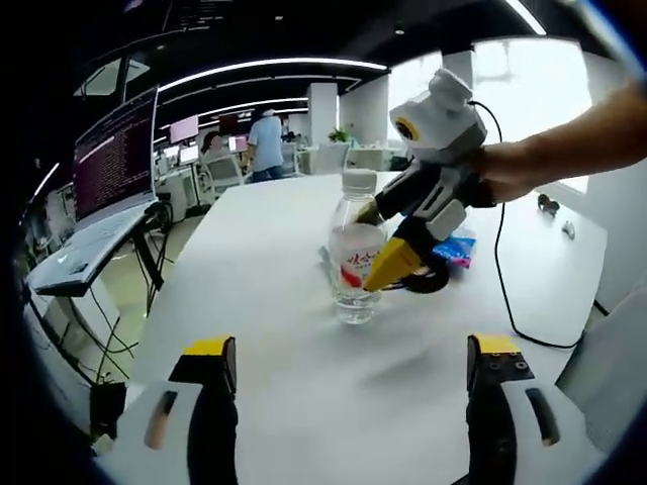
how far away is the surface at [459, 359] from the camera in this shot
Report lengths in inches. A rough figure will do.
It's about 8 in away.
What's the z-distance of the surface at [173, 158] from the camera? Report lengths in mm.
Depth: 2709 mm.
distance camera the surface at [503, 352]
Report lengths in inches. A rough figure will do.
I'd estimate 3 in.
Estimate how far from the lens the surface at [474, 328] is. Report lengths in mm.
About 235 mm.
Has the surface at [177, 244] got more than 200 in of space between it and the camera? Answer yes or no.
no
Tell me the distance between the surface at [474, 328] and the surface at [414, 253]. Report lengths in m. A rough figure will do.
About 0.17 m apart.
